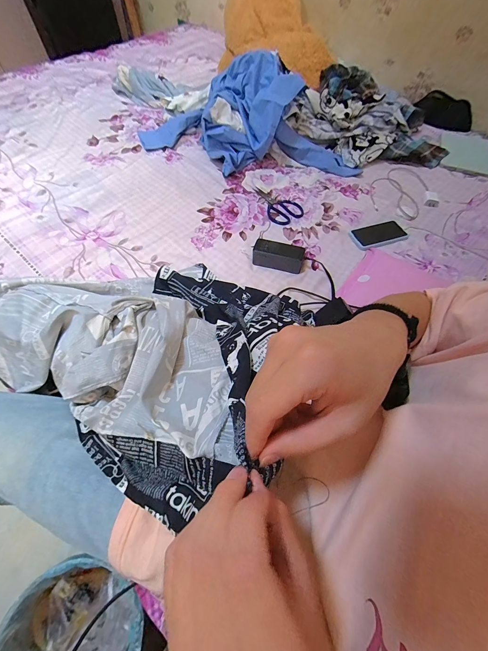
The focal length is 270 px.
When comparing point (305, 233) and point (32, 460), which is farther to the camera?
point (305, 233)

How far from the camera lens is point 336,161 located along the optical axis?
96.7 cm

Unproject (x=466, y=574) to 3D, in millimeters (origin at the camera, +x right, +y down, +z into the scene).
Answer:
(133, 149, 147)

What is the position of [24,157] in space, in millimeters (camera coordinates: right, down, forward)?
(-712, -539, 914)

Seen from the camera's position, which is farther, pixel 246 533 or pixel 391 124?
pixel 391 124

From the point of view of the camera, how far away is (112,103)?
3.684 feet

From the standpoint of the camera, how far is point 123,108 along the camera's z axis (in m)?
1.098

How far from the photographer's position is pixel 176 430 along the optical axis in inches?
11.21

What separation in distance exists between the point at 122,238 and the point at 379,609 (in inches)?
32.69

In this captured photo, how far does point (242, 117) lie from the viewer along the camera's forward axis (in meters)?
0.891

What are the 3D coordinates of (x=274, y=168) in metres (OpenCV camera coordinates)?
(0.106, -0.542, 0.956)

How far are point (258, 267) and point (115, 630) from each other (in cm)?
83.1

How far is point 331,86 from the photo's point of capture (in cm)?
100.2

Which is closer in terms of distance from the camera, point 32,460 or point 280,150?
point 32,460

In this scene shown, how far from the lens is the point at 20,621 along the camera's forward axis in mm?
468

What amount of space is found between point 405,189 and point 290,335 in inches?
40.42

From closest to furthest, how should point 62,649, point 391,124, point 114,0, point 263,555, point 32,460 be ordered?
point 263,555 < point 32,460 < point 62,649 < point 391,124 < point 114,0

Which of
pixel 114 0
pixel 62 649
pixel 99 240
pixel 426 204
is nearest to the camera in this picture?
pixel 62 649

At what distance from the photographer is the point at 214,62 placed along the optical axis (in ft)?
4.454

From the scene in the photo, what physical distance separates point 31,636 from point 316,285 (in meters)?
0.938

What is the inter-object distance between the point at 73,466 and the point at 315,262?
0.643 meters

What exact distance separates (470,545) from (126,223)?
886 mm

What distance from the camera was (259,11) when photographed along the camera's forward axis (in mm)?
1013
